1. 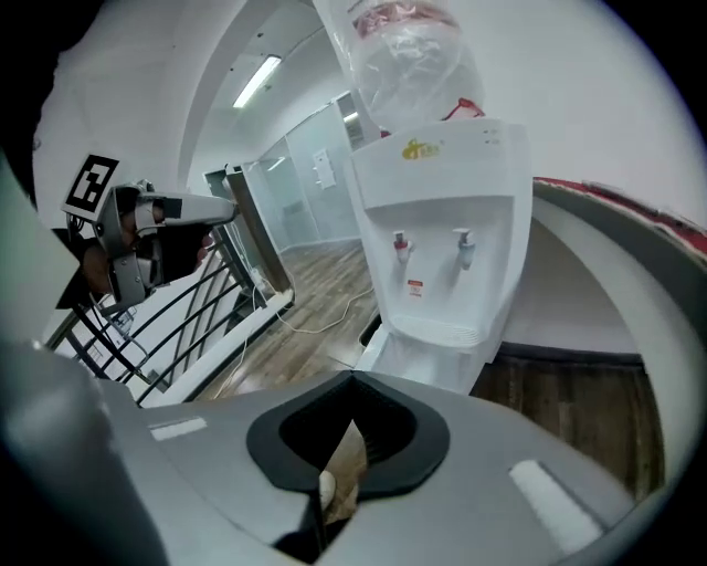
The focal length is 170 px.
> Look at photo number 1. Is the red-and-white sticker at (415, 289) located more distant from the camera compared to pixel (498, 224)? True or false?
True
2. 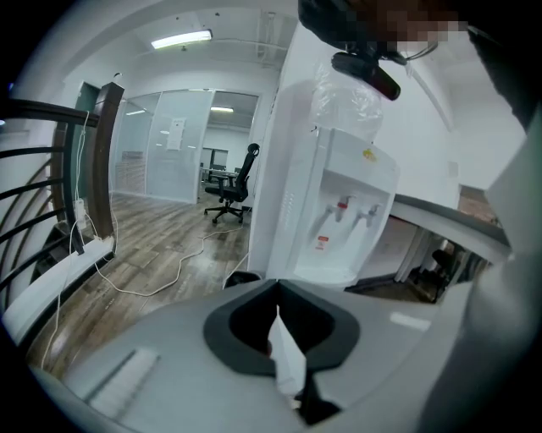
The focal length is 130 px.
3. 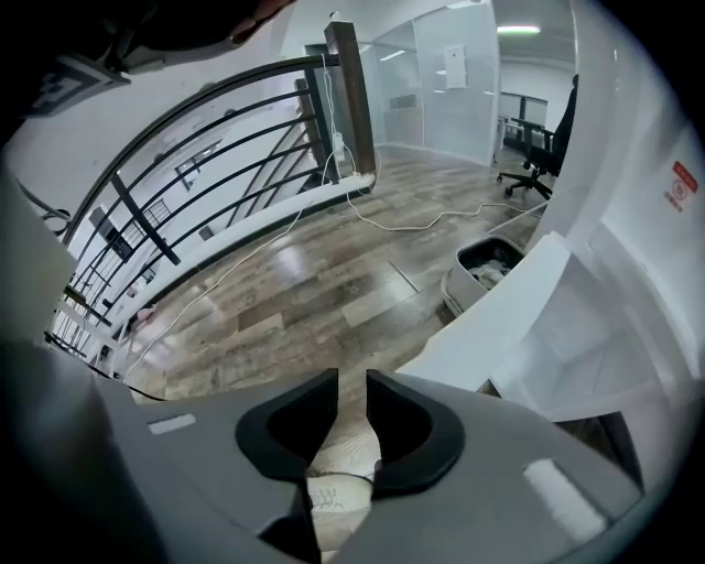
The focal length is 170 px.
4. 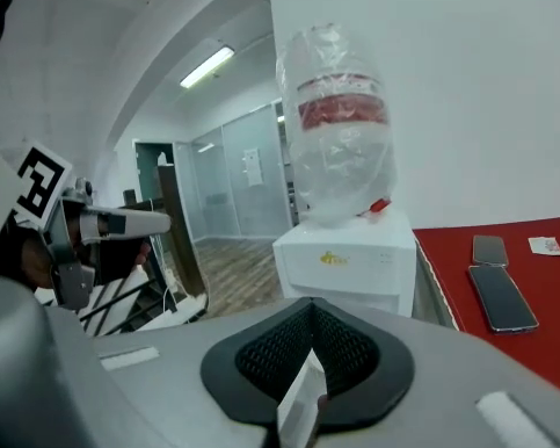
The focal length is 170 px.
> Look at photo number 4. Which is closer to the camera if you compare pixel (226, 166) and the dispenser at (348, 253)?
The dispenser at (348, 253)
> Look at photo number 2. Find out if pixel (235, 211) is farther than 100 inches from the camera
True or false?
False
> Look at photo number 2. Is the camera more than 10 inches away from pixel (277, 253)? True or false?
True
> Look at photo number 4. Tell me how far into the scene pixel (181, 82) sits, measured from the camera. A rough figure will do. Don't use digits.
Ninety inches
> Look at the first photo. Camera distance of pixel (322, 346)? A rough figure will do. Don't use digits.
Forty-one inches
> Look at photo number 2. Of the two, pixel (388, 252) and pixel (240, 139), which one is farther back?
Pixel (240, 139)
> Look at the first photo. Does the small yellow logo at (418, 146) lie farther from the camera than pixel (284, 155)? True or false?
False
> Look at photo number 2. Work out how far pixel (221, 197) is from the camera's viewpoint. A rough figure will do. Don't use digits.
Sixty-six inches
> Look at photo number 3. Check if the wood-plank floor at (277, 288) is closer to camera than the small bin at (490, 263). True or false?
False
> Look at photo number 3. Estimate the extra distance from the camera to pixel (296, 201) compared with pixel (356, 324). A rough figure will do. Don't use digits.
Twenty-three inches
